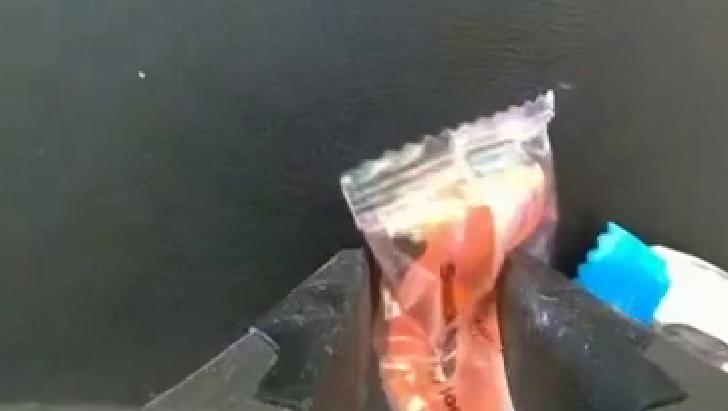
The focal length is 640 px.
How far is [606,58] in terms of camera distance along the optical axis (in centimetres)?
9.9

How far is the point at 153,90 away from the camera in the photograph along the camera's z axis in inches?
3.86

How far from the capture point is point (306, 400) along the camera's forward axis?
6.0 cm

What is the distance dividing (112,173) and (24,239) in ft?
0.060

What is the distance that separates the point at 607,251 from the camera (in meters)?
0.102

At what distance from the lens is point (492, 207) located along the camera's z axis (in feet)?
0.323

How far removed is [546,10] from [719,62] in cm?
3.0

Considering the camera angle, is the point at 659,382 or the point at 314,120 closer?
the point at 659,382

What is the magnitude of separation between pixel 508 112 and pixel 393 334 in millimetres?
40

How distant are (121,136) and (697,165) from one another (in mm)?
94

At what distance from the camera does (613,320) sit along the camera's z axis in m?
0.078

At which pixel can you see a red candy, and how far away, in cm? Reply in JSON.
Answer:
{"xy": [451, 276], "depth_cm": 10.0}

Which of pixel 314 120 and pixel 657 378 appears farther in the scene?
pixel 314 120

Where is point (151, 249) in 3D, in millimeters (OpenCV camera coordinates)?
(-35, 7, 106)

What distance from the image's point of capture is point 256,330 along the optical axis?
0.075 meters

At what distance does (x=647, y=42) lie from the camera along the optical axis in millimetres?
99

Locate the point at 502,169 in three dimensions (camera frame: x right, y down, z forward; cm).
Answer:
(2.2, -0.6, 10.0)

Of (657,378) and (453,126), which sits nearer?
(657,378)
